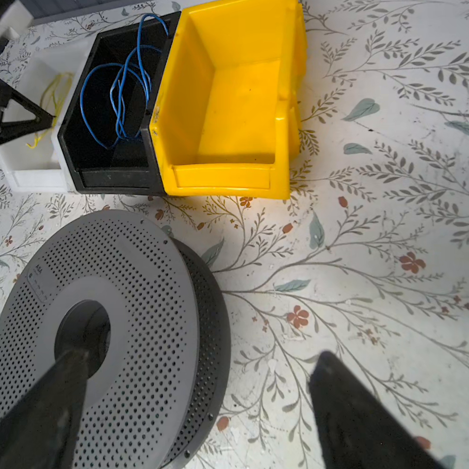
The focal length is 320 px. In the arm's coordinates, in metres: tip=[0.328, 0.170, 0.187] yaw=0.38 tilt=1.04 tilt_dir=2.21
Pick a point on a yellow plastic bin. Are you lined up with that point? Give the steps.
Yellow plastic bin: pixel (226, 116)
Spot straight below the gripper: (291, 375)
Error right in the image ≈ -0.034 m
Error up in the image ≈ 0.238 m
Image right, in the arm's axes = (cos(yaw), sin(yaw)) = (cos(0.38), sin(0.38)) = (0.929, 0.371)
Image up, in the arm's axes = (-sin(yaw), cos(yaw)) = (-0.371, 0.929)
Move = error right * image right + error up * image up = -0.034 * (0.929, 0.371) + 0.238 * (-0.371, 0.929) = (-0.120, 0.208) m
New position = tip + move = (0.328, 0.170) + (-0.120, 0.208) = (0.208, 0.378) m
Length of the move = sqrt((-0.120)^2 + 0.208^2) = 0.240 m
Lined up (within 0.02 m)? 0.240 >= 0.02, so no
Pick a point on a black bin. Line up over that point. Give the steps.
Black bin: pixel (119, 170)
Spot straight below the gripper: (291, 375)
Error right in the image ≈ -0.143 m
Error up in the image ≈ 0.177 m
Image right, in the arm's axes = (cos(yaw), sin(yaw)) = (cos(0.38), sin(0.38)) = (0.929, 0.371)
Image up, in the arm's axes = (-sin(yaw), cos(yaw)) = (-0.371, 0.929)
Move = error right * image right + error up * image up = -0.143 * (0.929, 0.371) + 0.177 * (-0.371, 0.929) = (-0.199, 0.111) m
New position = tip + move = (0.328, 0.170) + (-0.199, 0.111) = (0.129, 0.281) m
Length of the move = sqrt((-0.199)^2 + 0.111^2) = 0.228 m
Lined up to begin with (within 0.02 m)? 0.228 >= 0.02, so no
